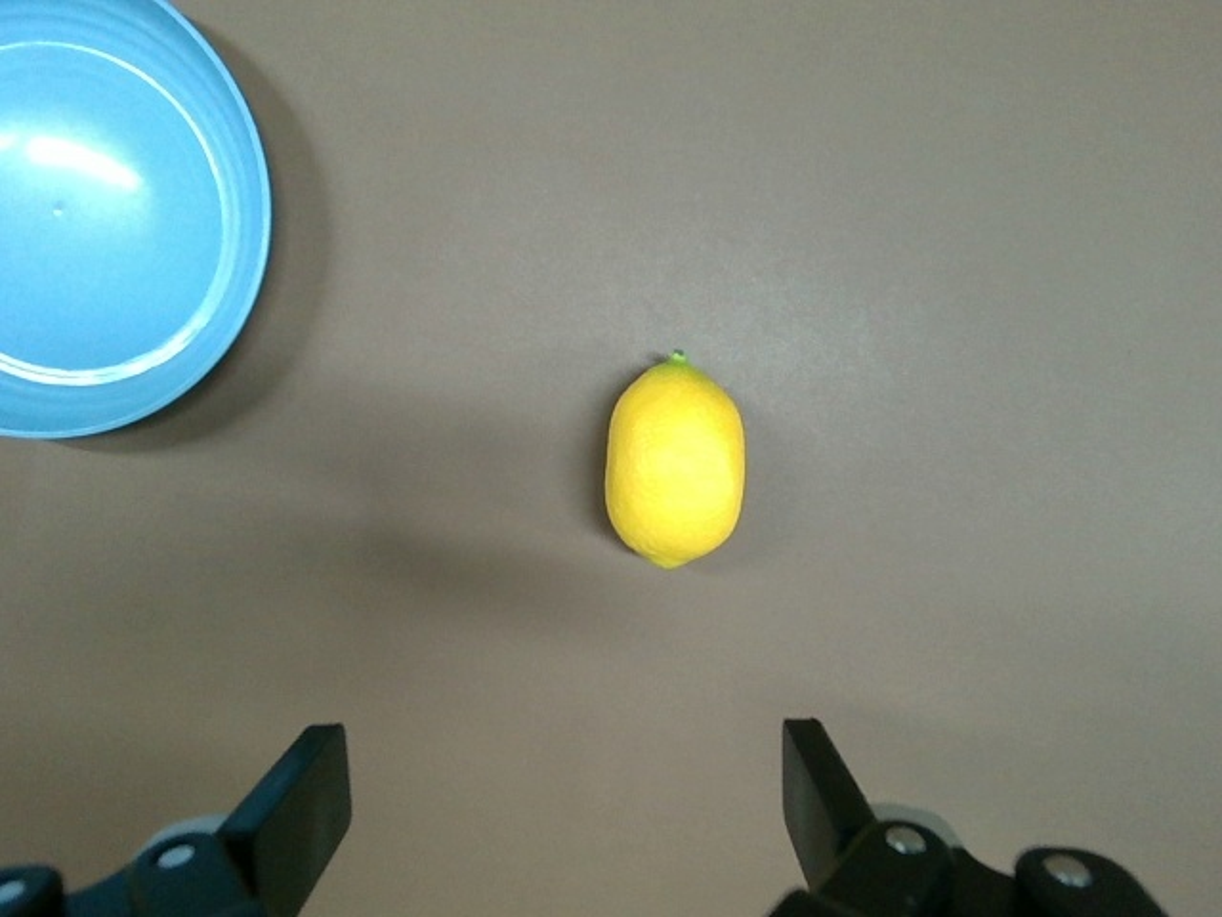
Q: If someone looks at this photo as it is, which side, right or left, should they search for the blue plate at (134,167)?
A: Left.
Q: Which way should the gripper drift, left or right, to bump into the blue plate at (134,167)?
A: Left.
